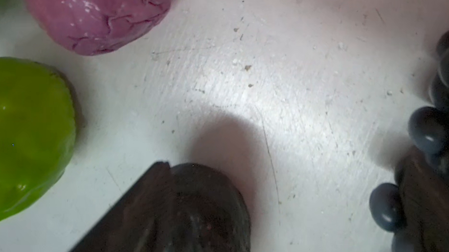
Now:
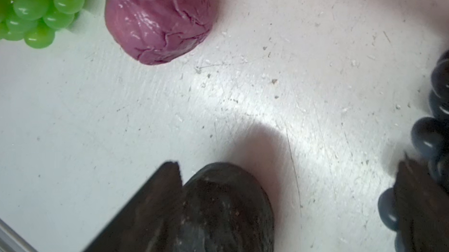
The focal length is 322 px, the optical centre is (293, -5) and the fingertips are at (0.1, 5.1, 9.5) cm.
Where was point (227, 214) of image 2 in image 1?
[196, 230]
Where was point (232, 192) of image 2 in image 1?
[201, 202]
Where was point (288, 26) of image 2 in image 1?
[264, 3]
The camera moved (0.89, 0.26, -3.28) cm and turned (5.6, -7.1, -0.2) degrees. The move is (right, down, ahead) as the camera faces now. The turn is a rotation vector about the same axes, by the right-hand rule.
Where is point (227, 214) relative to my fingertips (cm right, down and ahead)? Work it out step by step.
In image 1: (196, 230)
Lens distortion: small
Corrected for the turn = (196, 230) rotated by (-5.6, 7.1, 0.2) degrees = (231, 273)
Disparity in y = 273 - 214 = 59 px
Pixels from centre = 273 - (-5) = 278 px
Depth = (focal length * move down - pixels from centre * move ahead) / disparity = (322 * 0.26 - 278 * (-3.28)) / 59 = (83.72 - (-911.84)) / 59 = 995.56 / 59 = 16.9 cm
Right of the camera: about -3.5 cm
Down from the camera: about 10.7 cm
From the fingertips = (right, down, depth) - fingertips = (-3.5, 10.7, 16.9) - (0.1, 5.1, 9.5) = (-3.6, 5.6, 7.4) cm
Between the fingers? no
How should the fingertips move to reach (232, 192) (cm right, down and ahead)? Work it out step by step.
In image 1: (201, 202)
Lens distortion: small
Corrected for the turn = (201, 202) rotated by (-5.6, 7.1, 0.2) degrees = (237, 242)
Disparity in y = 242 - 192 = 50 px
Pixels from centre = 242 - (-5) = 247 px
Depth = (focal length * move down - pixels from centre * move ahead) / disparity = (322 * 0.26 - 247 * (-3.28)) / 50 = (83.72 - (-810.16)) / 50 = 893.88 / 50 = 17.9 cm
Right of the camera: about -3.4 cm
Down from the camera: about 10.2 cm
From the fingertips = (right, down, depth) - fingertips = (-3.4, 10.2, 17.9) - (0.1, 5.1, 9.5) = (-3.5, 5.1, 8.4) cm
Between the fingers? no
